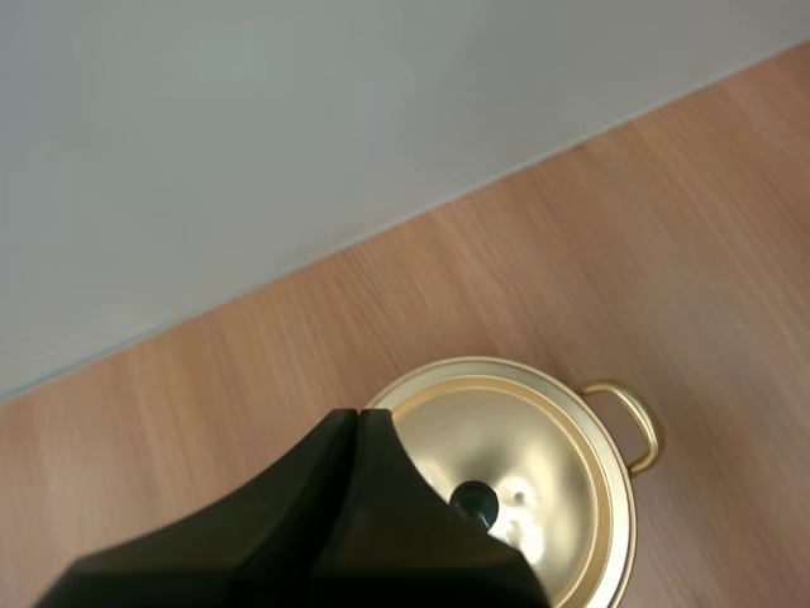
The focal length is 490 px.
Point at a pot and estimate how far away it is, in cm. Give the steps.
Pixel: (508, 443)
Edge pixels: (449, 359), (635, 541)
Span in the image = √((635 − 449)² + (541 − 359)²) = 260 px
Real span ≈ 14.1 cm
Distance = focal length × real span / span in the image = 490 × 14.1 / 260 = 26.6 cm
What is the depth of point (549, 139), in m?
0.382
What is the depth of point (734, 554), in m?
0.313
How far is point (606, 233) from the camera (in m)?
0.382
